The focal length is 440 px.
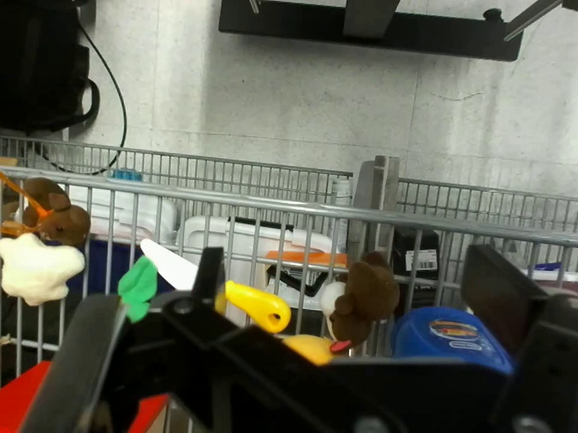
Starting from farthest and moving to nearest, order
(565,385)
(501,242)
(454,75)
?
(454,75), (501,242), (565,385)

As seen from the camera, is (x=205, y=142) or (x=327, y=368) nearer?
(x=327, y=368)

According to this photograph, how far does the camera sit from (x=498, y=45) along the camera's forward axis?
897 millimetres

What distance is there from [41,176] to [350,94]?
804mm

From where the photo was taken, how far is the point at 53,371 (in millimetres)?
88

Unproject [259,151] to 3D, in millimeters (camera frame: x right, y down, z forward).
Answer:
(-72, -158, 1071)

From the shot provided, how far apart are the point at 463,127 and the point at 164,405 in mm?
901

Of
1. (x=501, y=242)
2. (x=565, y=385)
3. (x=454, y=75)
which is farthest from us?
(x=454, y=75)

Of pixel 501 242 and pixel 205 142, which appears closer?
pixel 501 242

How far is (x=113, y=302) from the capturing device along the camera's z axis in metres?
0.111

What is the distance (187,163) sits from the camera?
1.006 metres

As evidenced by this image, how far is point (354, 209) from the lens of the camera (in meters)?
0.332

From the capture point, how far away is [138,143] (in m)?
1.093

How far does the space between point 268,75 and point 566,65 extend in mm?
646

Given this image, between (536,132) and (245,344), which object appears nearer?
(245,344)

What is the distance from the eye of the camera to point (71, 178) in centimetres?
34.9

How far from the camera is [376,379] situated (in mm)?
92

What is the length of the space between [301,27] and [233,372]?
0.934 meters

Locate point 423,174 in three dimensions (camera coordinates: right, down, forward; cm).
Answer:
(31.1, -9.9, 104.4)

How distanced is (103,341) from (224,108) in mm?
1012

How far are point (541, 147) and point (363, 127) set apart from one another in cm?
39.2

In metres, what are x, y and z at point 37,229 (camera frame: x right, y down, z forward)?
(-0.199, 0.010, 0.339)

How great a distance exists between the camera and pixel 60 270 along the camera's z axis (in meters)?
0.339
